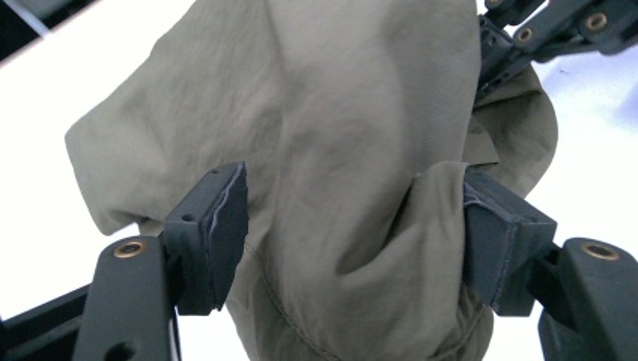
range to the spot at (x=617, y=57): 7.6 inches
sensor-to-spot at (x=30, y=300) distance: 7.3 inches
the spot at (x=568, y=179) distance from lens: 6.3 inches
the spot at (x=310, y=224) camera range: 3.5 inches
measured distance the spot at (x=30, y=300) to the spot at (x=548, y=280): 9.7 inches
